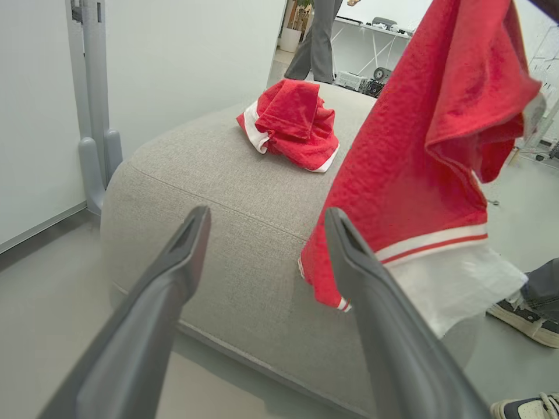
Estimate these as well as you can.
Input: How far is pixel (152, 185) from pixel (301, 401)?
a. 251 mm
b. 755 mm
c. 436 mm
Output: c.
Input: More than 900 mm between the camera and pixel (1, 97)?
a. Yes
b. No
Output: b.
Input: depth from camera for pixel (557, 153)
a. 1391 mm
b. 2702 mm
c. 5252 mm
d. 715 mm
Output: b.
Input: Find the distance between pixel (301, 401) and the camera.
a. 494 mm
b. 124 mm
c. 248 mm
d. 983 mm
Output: a.
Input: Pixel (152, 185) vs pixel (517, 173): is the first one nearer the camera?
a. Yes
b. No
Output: a.
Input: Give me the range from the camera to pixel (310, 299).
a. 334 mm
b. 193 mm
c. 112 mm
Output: a.
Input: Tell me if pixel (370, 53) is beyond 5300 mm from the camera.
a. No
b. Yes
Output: a.
